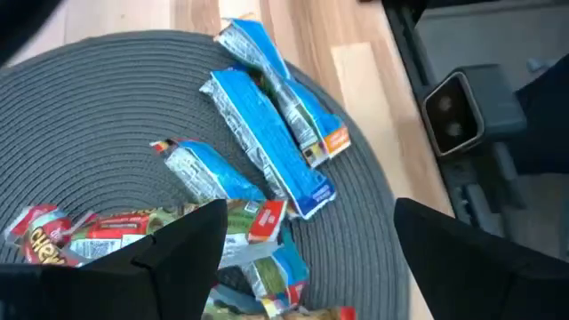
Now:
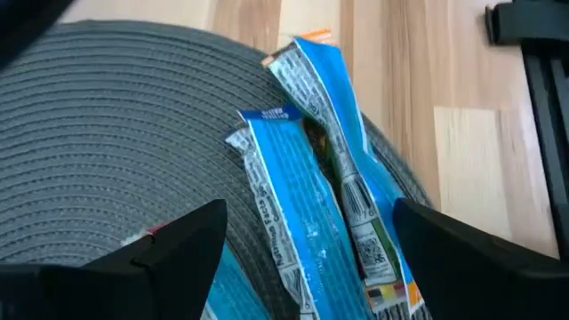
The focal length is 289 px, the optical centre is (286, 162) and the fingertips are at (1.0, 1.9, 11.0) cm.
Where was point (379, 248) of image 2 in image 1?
[303, 122]
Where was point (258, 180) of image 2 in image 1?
[224, 106]
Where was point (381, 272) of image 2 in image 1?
[307, 136]
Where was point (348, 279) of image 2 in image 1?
[288, 146]
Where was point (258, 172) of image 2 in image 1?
[223, 101]
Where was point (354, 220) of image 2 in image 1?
[286, 112]
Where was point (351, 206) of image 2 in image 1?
[283, 105]
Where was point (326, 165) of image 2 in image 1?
[266, 91]
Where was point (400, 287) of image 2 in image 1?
[322, 144]
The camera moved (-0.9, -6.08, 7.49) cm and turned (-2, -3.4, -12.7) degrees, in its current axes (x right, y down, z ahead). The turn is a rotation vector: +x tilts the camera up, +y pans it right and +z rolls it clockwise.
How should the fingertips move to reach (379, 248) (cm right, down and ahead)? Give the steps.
Match in image 1: (303, 122)
Lens distortion: small
Without the rotation = (303, 122) rotated by (2, 3.4, 12.7) degrees = (330, 118)
Parallax in y = 118 - 248 = -130 px
Pixels from centre = 118 - 162 = -44 px
Depth = (focal length · move down - pixels from centre · move ahead) / parallax = (289 · (-6.08) - (-44) · 7.49) / (-130) = (-1757.12 - (-329.56)) / (-130) = -1427.56 / (-130) = 11.0 cm
Right of the camera = (x - centre x) · depth / focal length = (379 - 286) · 11.0 / 289 = 3.5 cm
Down from the camera = (y - centre y) · depth / focal length = (248 - 162) · 11.0 / 289 = 3.3 cm
Offset = (right, down, depth) - fingertips = (3.5, 3.3, 11.0) - (1.0, 1.9, 11.0) = (2.5, 1.4, 0.0) cm
If I closed now, would that point be between the fingertips? maybe
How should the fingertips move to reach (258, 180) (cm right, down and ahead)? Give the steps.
Match in image 1: (224, 106)
Lens distortion: small
Without the rotation = (224, 106) rotated by (2, 3.4, 12.7) degrees = (256, 86)
Parallax in y = 86 - 180 = -94 px
Pixels from centre = 86 - 162 = -76 px
Depth = (focal length · move down - pixels from centre · move ahead) / parallax = (289 · (-6.08) - (-76) · 7.49) / (-94) = (-1757.12 - (-569.24)) / (-94) = -1187.88 / (-94) = 12.6 cm
Right of the camera = (x - centre x) · depth / focal length = (258 - 286) · 12.6 / 289 = -1.2 cm
Down from the camera = (y - centre y) · depth / focal length = (180 - 162) · 12.6 / 289 = 0.8 cm
Offset = (right, down, depth) - fingertips = (-1.2, 0.8, 12.6) - (1.0, 1.9, 11.0) = (-2.2, -1.1, 1.6) cm
If I closed now, would that point be between the fingertips? no
